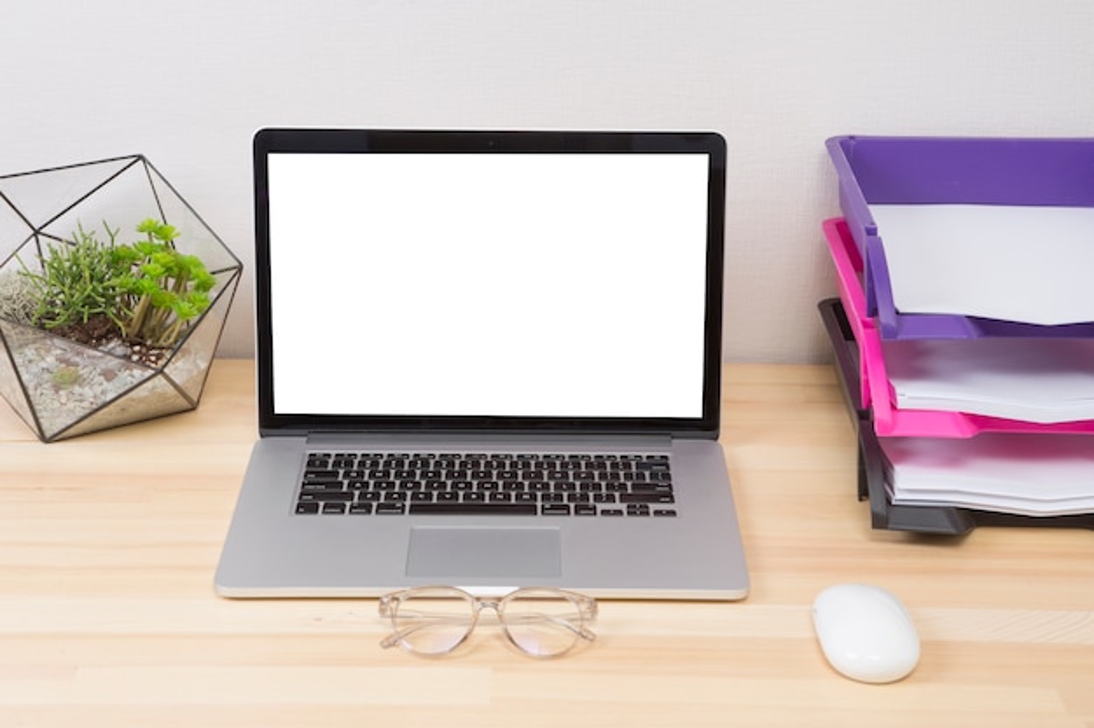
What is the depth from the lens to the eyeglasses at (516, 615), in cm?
87.4
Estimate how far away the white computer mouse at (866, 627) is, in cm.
82.3
